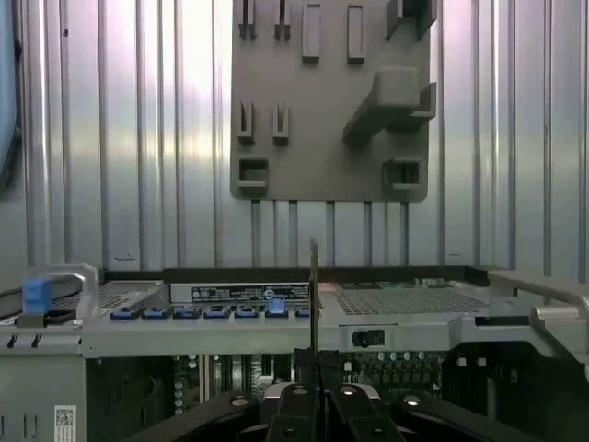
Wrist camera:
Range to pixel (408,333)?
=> about 221mm
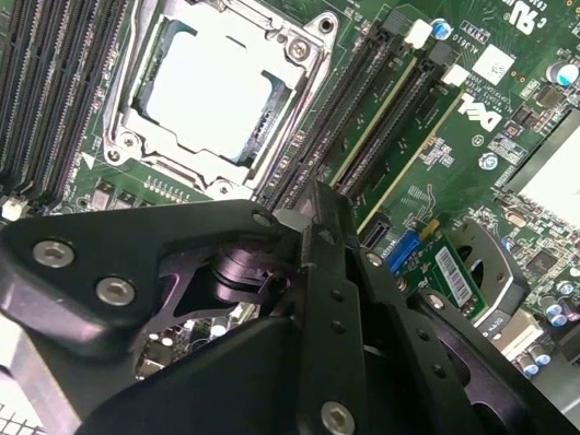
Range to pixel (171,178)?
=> about 205mm
